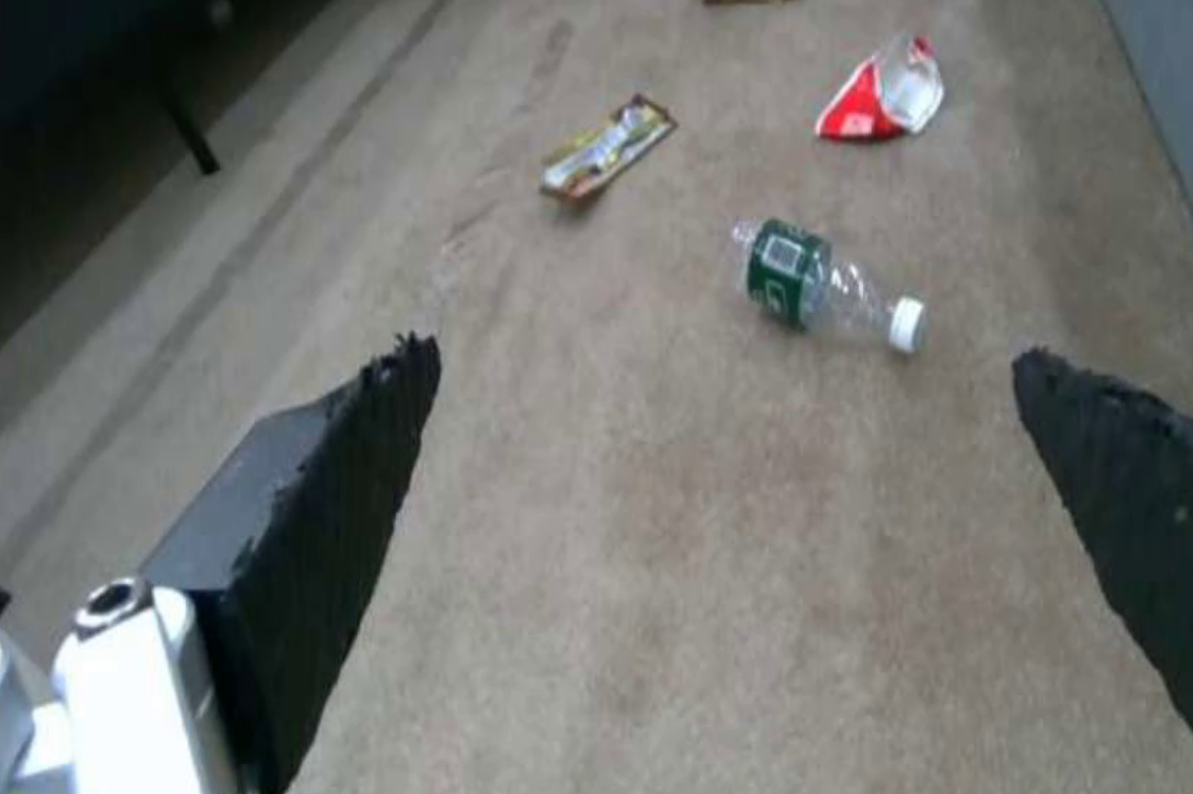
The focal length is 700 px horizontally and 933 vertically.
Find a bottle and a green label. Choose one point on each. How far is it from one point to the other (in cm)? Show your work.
Bottle: at (816, 290), depth ≈ 58.3 cm
Green label: at (787, 252), depth ≈ 58.9 cm
Gap across the image ≈ 3.4 cm
Depth gap = 58.9 − 58.3 = 0.6 cm
Total distance = √(gap across the image² + depth gap²) = √(3.4² + 0.6²) = 3.5 cm
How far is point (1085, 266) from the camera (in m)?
0.598
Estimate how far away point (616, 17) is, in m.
1.129
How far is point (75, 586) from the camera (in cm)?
62.2
